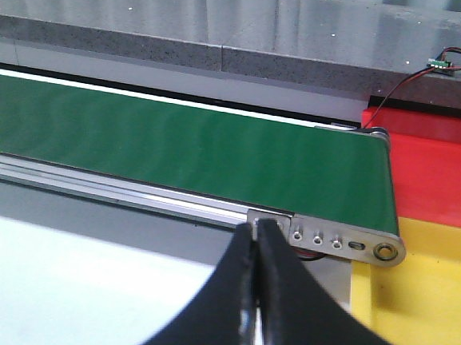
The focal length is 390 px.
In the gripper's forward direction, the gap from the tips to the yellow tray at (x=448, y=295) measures 161 millimetres.
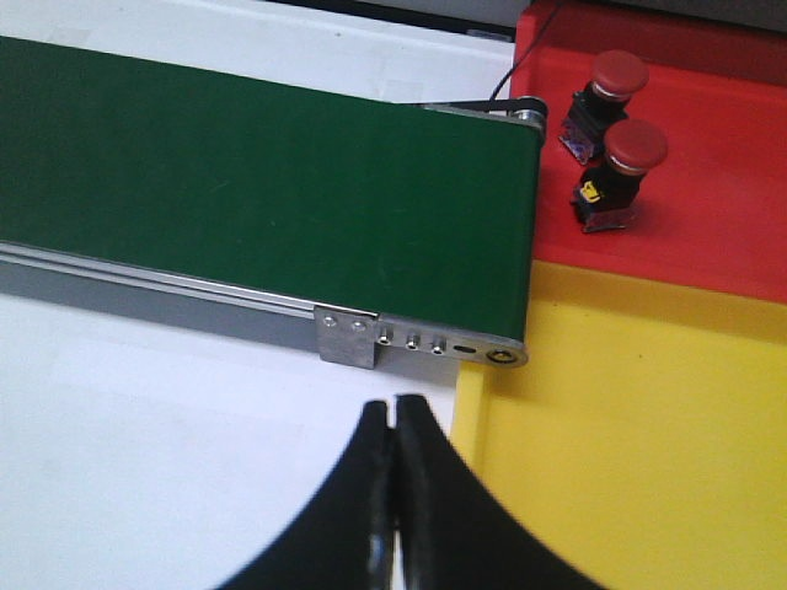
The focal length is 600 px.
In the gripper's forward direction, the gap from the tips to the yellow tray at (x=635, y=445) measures 202 millimetres.
